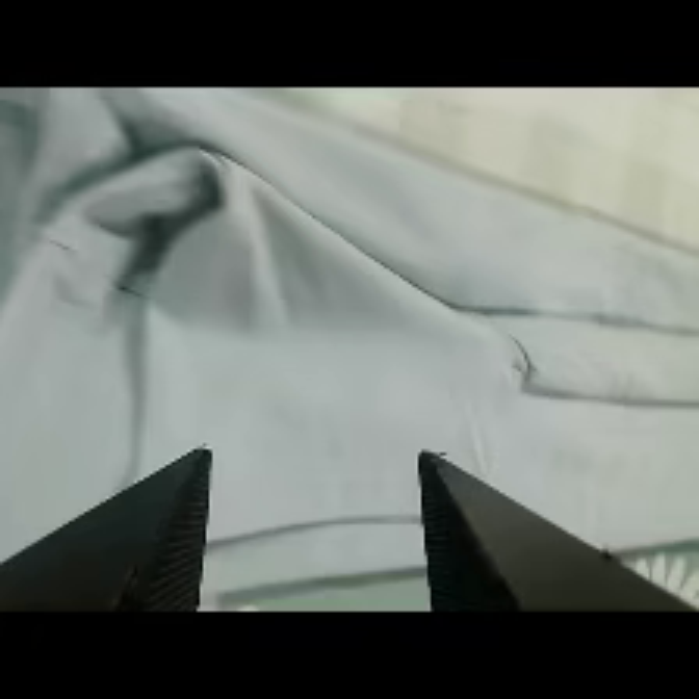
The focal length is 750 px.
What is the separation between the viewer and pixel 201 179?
277 mm

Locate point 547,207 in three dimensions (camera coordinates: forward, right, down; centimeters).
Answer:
(37.5, 11.1, -7.7)

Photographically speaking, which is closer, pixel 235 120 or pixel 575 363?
pixel 235 120

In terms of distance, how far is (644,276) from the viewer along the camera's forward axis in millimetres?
419

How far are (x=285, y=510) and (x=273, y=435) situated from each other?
0.03m

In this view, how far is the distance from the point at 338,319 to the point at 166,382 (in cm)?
7.8

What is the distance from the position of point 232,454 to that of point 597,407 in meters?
0.22

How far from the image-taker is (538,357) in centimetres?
37.7

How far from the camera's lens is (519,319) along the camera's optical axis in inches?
14.50

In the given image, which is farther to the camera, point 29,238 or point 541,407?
point 541,407

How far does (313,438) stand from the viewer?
0.31m

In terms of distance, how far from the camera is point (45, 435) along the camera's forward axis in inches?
9.88

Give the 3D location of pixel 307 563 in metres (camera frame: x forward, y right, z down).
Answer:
(0.310, -0.008, 0.083)

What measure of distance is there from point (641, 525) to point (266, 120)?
31.0 cm

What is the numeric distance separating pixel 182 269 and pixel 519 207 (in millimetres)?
177

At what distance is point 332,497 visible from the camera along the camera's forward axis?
0.31m

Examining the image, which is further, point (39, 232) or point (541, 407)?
point (541, 407)

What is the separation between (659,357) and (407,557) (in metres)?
0.20

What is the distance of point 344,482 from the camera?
31.8cm

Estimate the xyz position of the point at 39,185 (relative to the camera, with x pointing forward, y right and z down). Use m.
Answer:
(0.247, -0.094, -0.058)

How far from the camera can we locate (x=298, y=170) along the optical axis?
299mm
